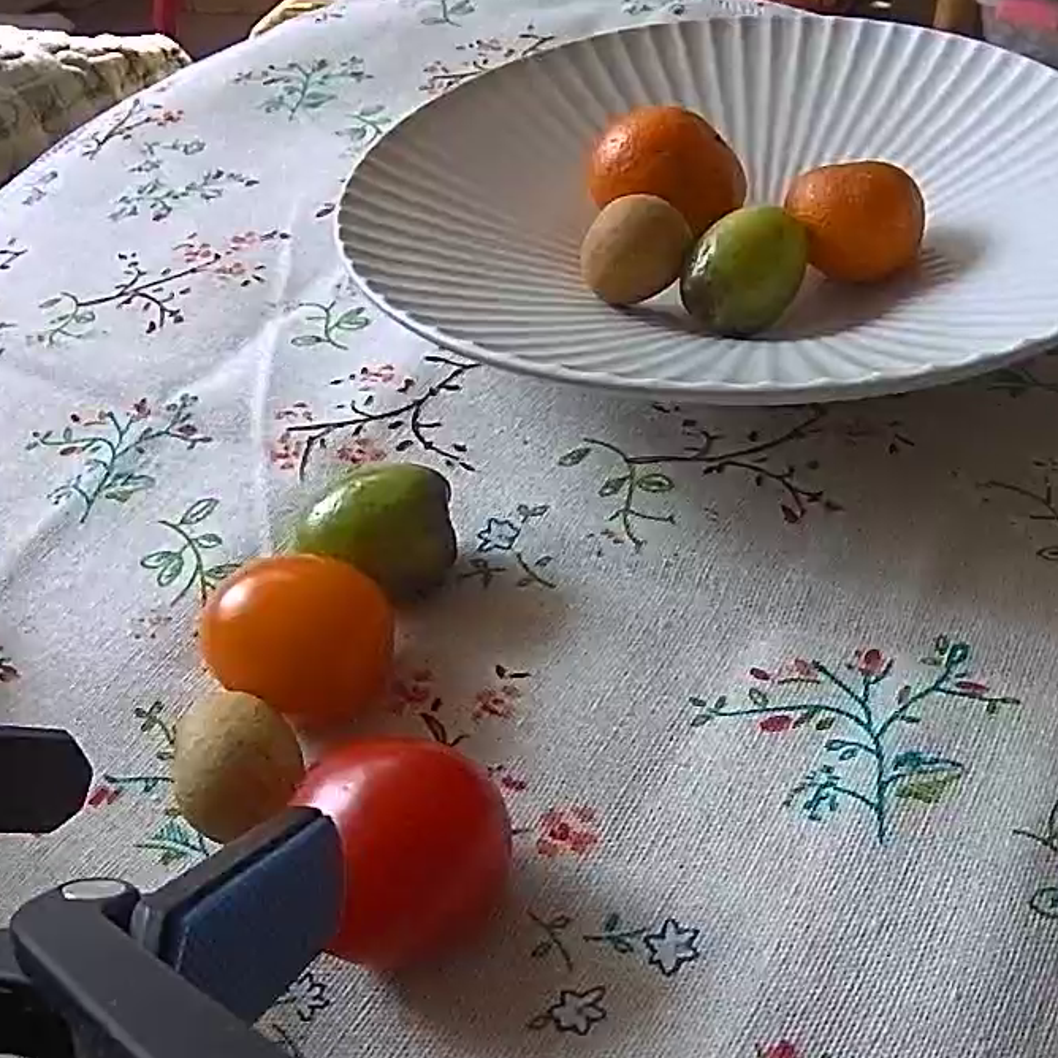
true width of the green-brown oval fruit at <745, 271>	3 cm.
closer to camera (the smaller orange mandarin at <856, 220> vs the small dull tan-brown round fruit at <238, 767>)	The small dull tan-brown round fruit.
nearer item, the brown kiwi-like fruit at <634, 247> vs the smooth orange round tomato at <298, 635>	The smooth orange round tomato.
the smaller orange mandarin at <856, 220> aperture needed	3 cm.
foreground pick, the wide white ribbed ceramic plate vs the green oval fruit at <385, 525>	The green oval fruit.
